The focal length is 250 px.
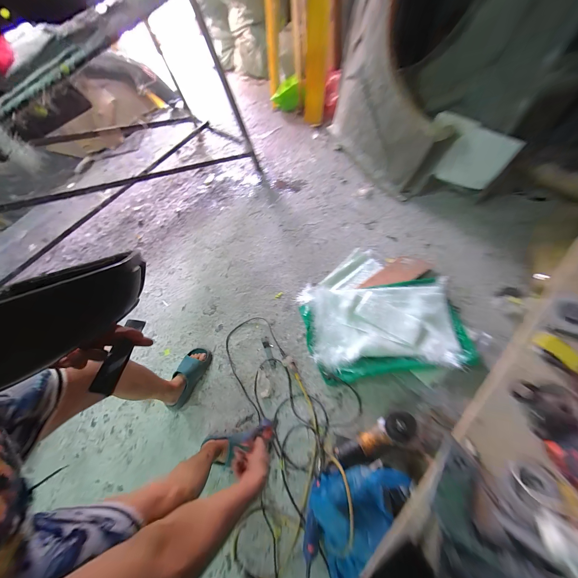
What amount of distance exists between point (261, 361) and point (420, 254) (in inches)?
33.50

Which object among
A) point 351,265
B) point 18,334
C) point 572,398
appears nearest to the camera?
point 18,334

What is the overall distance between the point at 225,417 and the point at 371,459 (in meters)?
0.557

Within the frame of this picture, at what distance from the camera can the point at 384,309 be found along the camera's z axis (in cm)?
100.7

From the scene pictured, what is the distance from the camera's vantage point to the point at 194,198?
4.952 ft

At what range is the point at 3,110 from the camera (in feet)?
2.583

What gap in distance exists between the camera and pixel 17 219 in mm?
1588

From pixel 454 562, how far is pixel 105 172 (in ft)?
7.986

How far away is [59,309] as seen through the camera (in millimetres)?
356

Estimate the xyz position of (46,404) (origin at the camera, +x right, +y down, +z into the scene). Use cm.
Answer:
(-49.8, 23.8, 50.5)

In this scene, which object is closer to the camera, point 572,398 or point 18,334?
point 18,334

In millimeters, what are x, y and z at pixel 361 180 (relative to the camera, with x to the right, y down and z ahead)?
(400, -598, 1346)

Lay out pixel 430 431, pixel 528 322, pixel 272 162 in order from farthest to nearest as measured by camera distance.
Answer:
pixel 272 162, pixel 430 431, pixel 528 322

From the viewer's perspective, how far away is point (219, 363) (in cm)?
106.8

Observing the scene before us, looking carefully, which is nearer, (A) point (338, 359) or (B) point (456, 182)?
(A) point (338, 359)

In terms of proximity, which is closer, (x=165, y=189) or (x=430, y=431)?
(x=430, y=431)

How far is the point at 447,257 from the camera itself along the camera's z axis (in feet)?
3.509

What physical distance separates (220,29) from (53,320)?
2.446 meters

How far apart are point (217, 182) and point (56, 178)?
126.6cm

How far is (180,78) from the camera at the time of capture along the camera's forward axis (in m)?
1.546

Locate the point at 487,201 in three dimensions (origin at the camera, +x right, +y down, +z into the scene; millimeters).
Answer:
(982, -435, 1216)

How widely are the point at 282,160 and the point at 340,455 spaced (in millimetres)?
1567

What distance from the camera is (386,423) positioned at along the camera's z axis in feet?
2.639
